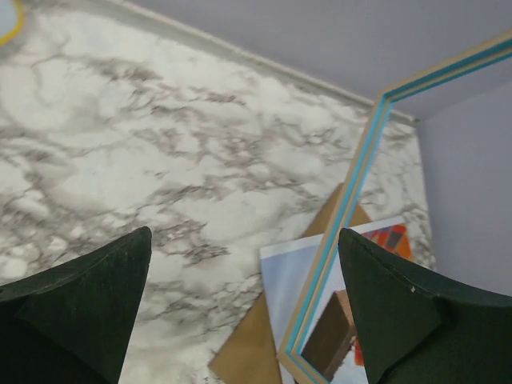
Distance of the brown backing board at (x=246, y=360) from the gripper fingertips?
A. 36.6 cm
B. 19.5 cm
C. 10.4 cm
A
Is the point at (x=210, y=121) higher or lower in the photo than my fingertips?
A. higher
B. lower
A
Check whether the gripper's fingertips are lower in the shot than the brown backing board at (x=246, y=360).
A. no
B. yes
A
